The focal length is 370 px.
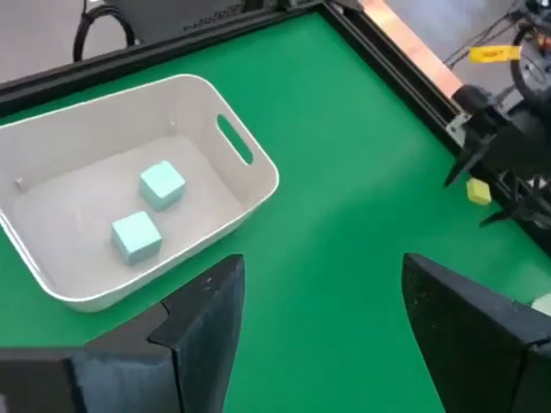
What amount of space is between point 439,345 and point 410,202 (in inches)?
17.06

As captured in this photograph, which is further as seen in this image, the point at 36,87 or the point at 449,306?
the point at 36,87

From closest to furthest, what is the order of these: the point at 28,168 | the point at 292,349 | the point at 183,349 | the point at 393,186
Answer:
the point at 183,349, the point at 28,168, the point at 292,349, the point at 393,186

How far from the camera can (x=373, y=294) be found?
40.4cm

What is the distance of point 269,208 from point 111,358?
0.366 meters

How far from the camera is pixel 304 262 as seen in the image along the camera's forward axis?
0.392 meters

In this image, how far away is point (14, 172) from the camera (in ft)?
0.979

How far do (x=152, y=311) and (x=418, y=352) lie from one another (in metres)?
0.391

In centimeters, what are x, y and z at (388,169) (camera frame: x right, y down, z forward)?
(15.5, -5.1, 50.2)

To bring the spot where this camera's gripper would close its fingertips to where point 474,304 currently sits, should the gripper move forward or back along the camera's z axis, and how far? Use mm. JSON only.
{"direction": "back", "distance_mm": 39}

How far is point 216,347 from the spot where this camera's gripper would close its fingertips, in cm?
4.2

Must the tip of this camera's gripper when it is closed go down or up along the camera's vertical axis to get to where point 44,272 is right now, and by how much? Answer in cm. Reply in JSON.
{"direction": "down", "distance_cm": 3.3}

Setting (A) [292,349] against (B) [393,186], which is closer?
(A) [292,349]

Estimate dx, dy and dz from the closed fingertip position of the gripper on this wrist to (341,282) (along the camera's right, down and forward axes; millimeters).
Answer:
(57, 62, 288)

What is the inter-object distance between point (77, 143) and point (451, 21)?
312.7 centimetres

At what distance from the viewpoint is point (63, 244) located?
316mm

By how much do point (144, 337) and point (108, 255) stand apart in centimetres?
29.1

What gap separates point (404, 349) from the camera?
1.269ft

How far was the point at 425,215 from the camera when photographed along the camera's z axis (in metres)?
0.489

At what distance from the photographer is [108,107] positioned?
0.310 meters

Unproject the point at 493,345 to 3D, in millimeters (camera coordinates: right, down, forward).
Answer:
(39, 25, 64)

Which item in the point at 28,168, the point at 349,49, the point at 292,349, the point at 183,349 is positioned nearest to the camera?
the point at 183,349

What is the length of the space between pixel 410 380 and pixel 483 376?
0.354 m

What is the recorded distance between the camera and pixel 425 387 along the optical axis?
14.79 inches

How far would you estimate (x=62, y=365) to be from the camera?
3.5 centimetres

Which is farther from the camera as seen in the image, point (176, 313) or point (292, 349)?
point (292, 349)

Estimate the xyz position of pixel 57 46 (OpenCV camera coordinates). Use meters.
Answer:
(-0.816, -0.602, 1.419)
